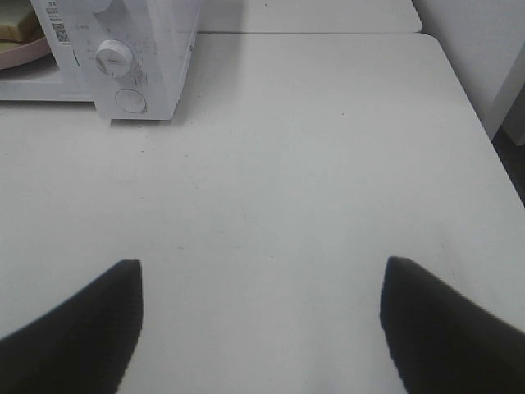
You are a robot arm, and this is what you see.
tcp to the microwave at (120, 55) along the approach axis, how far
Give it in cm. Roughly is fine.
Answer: about 35 centimeters
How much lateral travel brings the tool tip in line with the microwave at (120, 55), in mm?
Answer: 141 millimeters to the left
